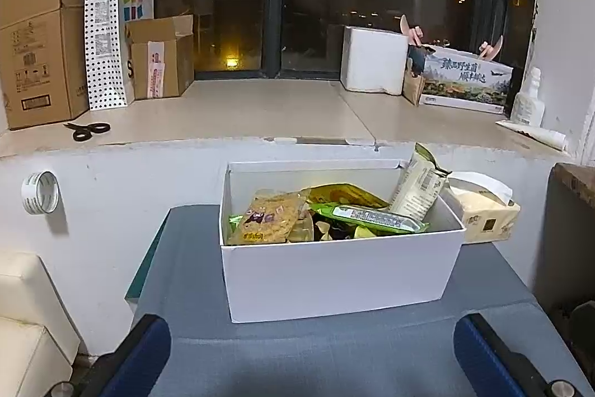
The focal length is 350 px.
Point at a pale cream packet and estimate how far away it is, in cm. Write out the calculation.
Pixel: (420, 181)
Opposite edges: (401, 176), (439, 193)
Size in pixels = √((439 − 401)² + (193 − 176)²) = 42 px
Physical size ≈ 5.8 cm
Depth = focal length × physical size ÷ size in pixels = 350 × 5.8 ÷ 42 = 48.3 cm
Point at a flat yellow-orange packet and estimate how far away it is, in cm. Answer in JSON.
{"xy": [266, 217], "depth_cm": 41.1}
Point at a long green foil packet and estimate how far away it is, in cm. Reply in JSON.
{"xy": [372, 217], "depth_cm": 40.6}
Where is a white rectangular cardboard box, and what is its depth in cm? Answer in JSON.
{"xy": [338, 272], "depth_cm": 37.6}
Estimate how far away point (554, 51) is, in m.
0.674
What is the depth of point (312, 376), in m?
0.342
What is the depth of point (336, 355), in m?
0.367
